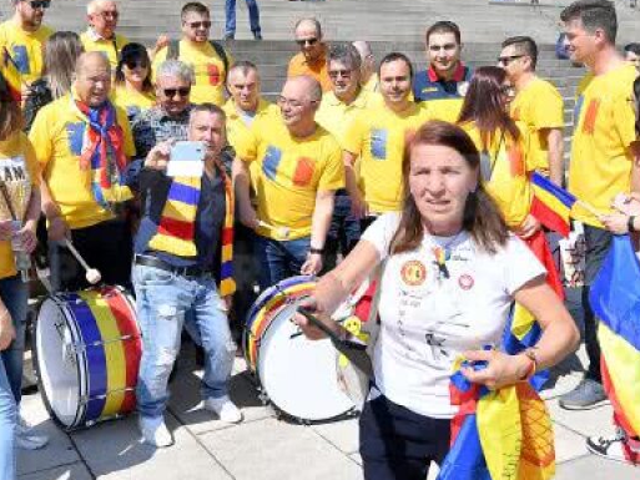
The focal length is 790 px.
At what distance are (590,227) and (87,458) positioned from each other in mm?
2916

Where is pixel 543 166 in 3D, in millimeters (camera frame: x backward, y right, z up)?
(-4931, 1363, 460)

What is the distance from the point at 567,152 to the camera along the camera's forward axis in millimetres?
11988

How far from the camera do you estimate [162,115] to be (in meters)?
4.84

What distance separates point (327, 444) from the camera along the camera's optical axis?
4251 millimetres

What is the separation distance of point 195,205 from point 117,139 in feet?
2.75

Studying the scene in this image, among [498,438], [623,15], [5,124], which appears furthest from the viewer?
[623,15]

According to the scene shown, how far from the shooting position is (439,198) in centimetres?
220

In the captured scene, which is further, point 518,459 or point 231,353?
point 231,353

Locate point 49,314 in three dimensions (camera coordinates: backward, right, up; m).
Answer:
(-4.11, -1.43, -0.39)

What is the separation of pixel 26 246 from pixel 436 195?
233 centimetres

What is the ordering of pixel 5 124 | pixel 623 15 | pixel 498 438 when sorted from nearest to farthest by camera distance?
pixel 498 438 → pixel 5 124 → pixel 623 15

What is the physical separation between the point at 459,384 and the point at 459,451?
19 centimetres

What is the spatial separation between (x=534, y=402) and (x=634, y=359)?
1584mm

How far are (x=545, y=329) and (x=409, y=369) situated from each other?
395mm

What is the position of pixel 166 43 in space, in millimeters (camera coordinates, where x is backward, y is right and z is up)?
(-6367, -1281, 1638)

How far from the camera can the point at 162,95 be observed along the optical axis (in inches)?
184

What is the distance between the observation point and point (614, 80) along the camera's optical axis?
419 centimetres

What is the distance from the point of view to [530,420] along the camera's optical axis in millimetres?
2445

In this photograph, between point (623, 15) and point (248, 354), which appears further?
point (623, 15)

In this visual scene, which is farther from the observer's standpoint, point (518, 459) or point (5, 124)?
point (5, 124)

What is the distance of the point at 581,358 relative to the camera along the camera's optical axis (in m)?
5.44

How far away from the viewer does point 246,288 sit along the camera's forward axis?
5024 millimetres
